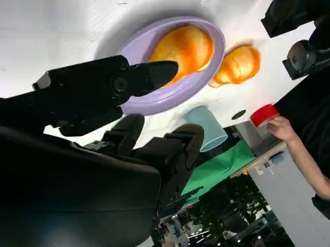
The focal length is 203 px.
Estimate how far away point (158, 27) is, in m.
0.216
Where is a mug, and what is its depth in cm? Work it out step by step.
Position in the image: (207, 127)
Edges: (195, 108), (216, 146)
Span in the image = sqrt((216 - 195)^2 + (146 - 108)^2) = 43 px
Physical span: about 10.8 cm
Distance from the camera = focal length * physical span / span in the image = 203 * 10.8 / 43 = 51.0 cm
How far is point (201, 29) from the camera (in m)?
0.263
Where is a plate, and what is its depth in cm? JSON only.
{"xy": [165, 94], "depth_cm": 37.4}
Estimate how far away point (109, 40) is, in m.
0.233
